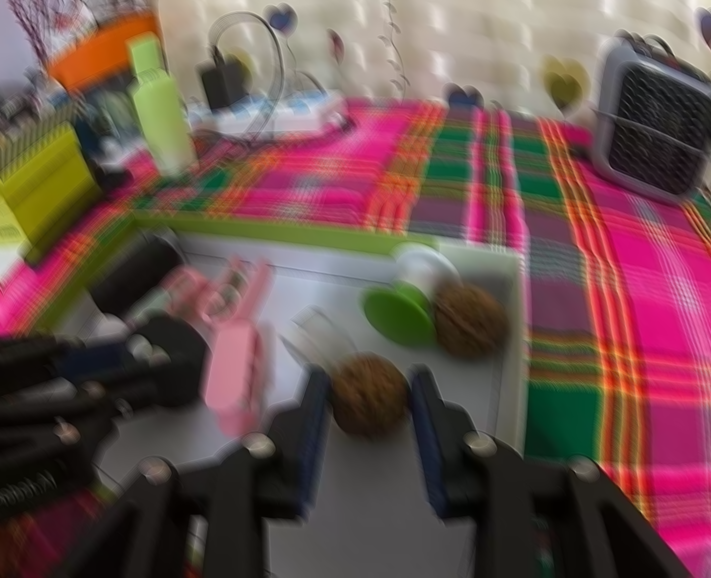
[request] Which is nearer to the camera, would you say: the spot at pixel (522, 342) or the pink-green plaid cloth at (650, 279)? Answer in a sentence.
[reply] Comparing the spot at pixel (522, 342) and the pink-green plaid cloth at (650, 279), the smaller distance from the camera belongs to the spot at pixel (522, 342).
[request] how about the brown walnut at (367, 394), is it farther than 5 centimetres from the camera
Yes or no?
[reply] Yes.
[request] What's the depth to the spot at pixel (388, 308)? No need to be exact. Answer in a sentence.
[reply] The z-distance from the camera to the spot at pixel (388, 308) is 14 centimetres.
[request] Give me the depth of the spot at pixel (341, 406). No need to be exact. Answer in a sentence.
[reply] Looking through the camera, the spot at pixel (341, 406) is about 11 centimetres away.
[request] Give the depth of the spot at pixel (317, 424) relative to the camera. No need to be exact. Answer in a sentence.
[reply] From the viewpoint of this photo, the spot at pixel (317, 424) is 9 centimetres away.
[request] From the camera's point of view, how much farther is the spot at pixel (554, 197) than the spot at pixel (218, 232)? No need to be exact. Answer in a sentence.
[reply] Measured from the camera, the spot at pixel (554, 197) sits behind the spot at pixel (218, 232) by 4 centimetres.
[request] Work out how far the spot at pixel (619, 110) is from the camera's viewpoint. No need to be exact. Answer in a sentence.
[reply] The spot at pixel (619, 110) has a depth from the camera of 19 centimetres.
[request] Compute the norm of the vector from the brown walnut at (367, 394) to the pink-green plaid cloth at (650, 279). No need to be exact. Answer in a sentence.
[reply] Between the brown walnut at (367, 394) and the pink-green plaid cloth at (650, 279), the distance is 19 centimetres.
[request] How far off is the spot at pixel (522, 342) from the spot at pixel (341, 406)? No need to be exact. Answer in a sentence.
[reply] The distance from the spot at pixel (341, 406) to the spot at pixel (522, 342) is 6 centimetres.
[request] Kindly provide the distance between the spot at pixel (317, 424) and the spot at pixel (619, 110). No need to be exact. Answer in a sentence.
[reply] Measured in 3D, the distance from the spot at pixel (317, 424) to the spot at pixel (619, 110) is 30 centimetres.
